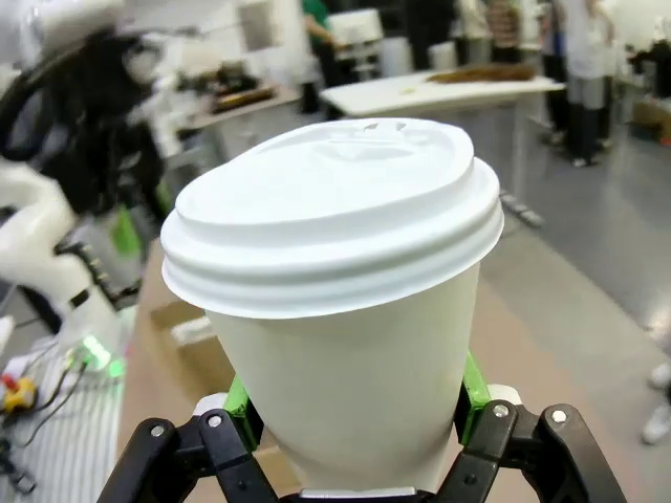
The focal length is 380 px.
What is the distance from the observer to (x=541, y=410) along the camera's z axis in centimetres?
37.6

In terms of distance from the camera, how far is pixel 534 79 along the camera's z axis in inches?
68.30

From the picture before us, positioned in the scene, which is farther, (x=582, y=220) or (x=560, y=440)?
(x=582, y=220)

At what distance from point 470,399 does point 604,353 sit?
168.8 centimetres

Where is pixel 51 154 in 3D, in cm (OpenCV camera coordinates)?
(-19.8, -7.3, 20.7)

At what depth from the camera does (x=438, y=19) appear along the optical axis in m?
3.738

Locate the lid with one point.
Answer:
(329, 215)

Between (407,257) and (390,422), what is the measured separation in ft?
0.156

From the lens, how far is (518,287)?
176.7 centimetres

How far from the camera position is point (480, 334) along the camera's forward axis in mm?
490

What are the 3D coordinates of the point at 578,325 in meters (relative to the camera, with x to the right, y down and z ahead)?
(1.107, 0.302, 1.481)

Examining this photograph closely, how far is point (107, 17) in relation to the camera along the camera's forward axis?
0.187 meters

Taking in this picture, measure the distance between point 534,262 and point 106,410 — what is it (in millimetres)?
2003

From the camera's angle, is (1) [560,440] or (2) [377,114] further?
(2) [377,114]

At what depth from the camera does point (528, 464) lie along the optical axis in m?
0.086

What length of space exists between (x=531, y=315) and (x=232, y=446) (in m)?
1.790

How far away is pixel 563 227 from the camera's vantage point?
81.71 inches

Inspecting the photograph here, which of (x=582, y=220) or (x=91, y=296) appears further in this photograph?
(x=582, y=220)
